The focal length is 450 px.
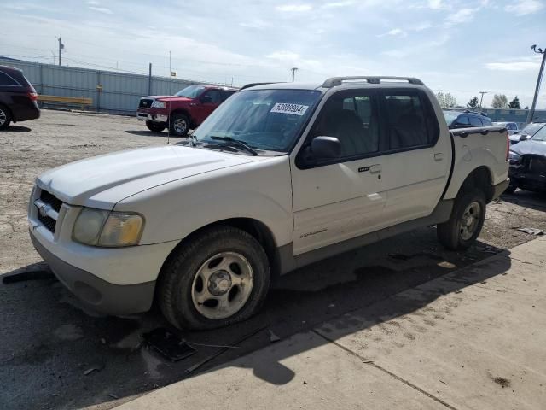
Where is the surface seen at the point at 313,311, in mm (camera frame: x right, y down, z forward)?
(340, 891, 3793)

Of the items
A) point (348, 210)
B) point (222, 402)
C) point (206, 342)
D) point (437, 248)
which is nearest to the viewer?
point (222, 402)

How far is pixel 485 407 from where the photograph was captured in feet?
8.74

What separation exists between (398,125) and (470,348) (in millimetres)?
2139

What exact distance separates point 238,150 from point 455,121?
1165cm

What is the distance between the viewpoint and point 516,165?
29.0ft

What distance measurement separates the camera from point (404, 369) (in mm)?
2996

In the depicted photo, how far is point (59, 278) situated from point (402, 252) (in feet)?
12.4

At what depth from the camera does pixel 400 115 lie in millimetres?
4461

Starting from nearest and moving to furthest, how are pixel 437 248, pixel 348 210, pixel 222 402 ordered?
pixel 222 402, pixel 348 210, pixel 437 248

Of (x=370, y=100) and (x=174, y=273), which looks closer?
(x=174, y=273)

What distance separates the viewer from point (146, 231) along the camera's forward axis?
9.36 feet

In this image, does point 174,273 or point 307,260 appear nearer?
point 174,273

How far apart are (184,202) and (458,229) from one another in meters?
3.61

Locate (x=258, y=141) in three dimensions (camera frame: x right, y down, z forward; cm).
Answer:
(-12, -53, 380)

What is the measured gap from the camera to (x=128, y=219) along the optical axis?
281cm

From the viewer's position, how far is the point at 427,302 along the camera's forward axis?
4047 mm

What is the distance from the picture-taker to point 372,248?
5504 mm

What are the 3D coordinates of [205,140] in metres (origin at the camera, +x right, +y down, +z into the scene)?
(-0.62, -0.59, 4.15)

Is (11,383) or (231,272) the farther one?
(231,272)

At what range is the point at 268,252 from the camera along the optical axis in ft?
11.9

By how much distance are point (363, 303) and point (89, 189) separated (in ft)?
8.03

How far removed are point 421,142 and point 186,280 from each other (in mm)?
2824
